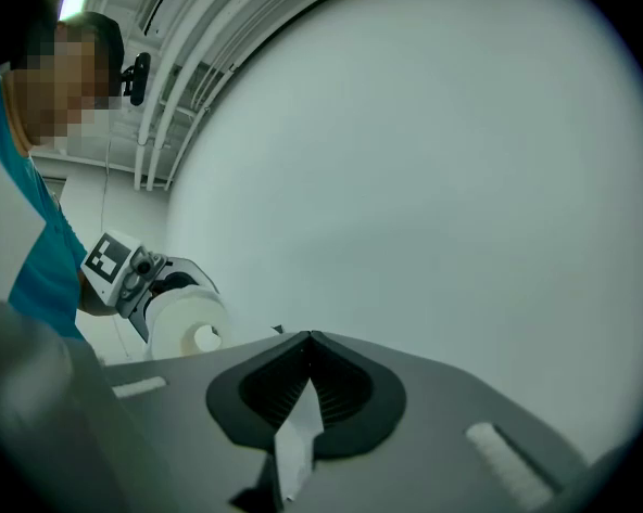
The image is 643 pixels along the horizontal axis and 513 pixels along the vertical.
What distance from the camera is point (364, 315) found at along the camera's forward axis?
0.234 meters

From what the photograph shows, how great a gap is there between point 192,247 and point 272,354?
92.9 centimetres

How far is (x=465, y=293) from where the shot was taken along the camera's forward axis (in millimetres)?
162

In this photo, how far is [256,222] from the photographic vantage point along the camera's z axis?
391 mm

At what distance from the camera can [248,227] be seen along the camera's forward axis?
414mm

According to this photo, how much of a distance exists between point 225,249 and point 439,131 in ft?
1.966

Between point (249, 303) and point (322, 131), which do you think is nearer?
point (322, 131)

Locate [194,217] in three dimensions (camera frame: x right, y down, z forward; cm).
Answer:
(-68.2, -20.8, 74.2)

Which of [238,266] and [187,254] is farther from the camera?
[187,254]

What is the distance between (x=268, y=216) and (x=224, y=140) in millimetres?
605

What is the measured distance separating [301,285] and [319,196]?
167 mm

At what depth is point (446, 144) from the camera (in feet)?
0.556

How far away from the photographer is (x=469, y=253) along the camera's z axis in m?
0.161

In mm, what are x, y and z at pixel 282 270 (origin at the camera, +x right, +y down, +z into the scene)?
(-79, 29, 332)

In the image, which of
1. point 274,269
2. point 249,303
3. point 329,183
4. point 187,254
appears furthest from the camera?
point 187,254

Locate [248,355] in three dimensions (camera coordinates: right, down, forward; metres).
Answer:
(-0.035, 0.047, 0.068)

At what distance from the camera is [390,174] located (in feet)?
0.713

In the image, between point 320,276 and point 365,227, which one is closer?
point 365,227

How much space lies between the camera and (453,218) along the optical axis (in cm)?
17.2

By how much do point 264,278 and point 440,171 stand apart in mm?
383

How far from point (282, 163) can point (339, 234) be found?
236mm

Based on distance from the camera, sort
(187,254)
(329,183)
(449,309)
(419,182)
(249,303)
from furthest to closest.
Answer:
(187,254), (249,303), (329,183), (419,182), (449,309)

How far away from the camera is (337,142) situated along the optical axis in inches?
10.59
